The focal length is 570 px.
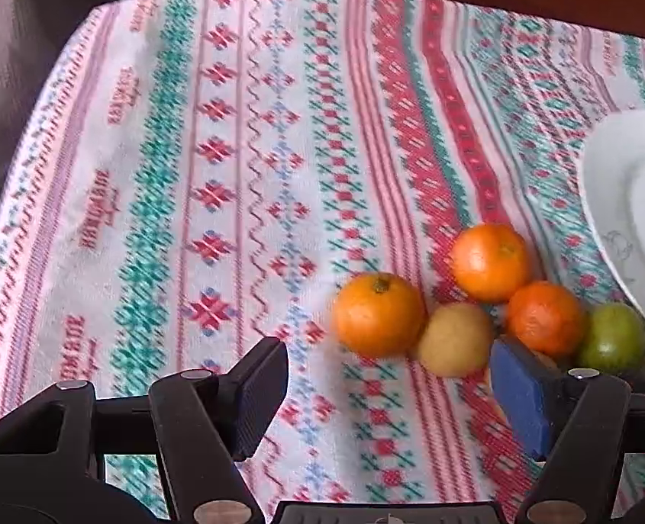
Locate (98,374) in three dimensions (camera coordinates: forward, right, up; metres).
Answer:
(0.184, -0.078, -0.040)

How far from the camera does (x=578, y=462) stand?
0.228 ft

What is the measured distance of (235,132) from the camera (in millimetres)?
267

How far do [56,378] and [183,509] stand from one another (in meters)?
0.135

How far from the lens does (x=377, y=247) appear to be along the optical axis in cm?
23.2

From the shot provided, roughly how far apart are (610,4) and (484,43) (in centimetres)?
11.1

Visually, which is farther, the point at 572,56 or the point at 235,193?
the point at 572,56

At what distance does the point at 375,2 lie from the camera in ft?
1.025

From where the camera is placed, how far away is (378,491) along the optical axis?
0.173 metres

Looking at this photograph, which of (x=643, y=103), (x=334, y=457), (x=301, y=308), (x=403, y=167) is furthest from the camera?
(x=643, y=103)

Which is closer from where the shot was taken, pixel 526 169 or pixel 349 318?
pixel 349 318

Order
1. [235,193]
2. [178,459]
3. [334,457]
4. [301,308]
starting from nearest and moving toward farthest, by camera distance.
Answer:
[178,459] < [334,457] < [301,308] < [235,193]

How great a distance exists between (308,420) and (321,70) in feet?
0.647

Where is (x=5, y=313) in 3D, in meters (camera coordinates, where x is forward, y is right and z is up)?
(0.190, -0.119, -0.021)

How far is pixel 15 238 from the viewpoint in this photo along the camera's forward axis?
0.694 ft

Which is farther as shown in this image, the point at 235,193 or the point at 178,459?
the point at 235,193

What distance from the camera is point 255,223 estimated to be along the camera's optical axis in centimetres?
23.4

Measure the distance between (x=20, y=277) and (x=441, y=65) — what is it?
25.3 cm

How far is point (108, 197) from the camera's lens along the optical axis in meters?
0.229

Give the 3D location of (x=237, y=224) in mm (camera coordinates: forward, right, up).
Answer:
(232, -35, 15)

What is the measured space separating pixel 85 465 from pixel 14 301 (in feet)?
0.476

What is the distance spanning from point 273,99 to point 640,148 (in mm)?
211

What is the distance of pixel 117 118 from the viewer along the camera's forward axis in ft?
0.837
